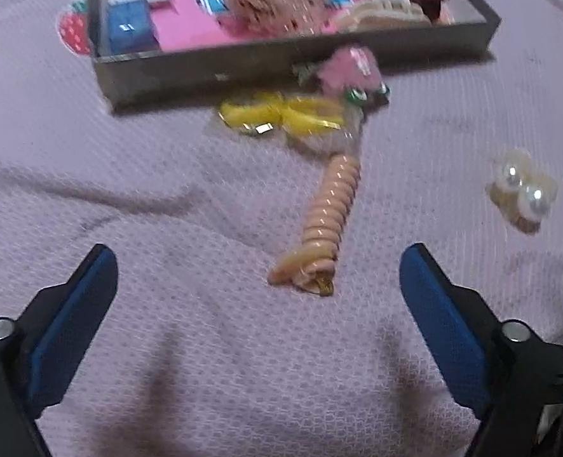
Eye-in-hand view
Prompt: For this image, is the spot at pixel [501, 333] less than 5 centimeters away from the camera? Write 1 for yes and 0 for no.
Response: 0

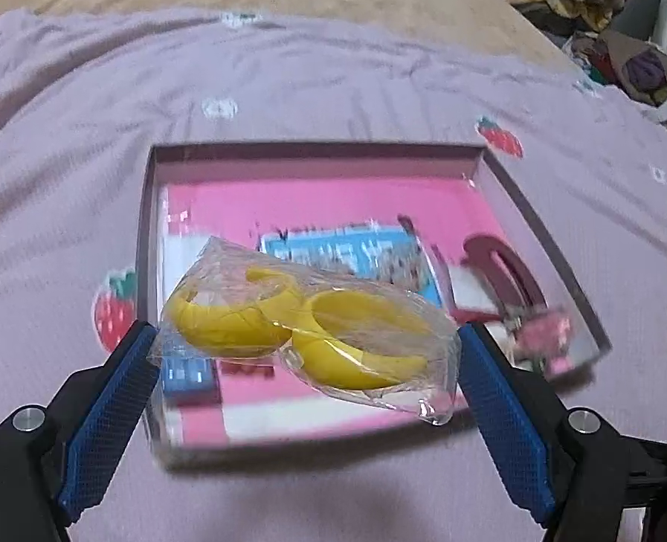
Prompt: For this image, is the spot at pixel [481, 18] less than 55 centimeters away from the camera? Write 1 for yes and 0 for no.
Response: 0

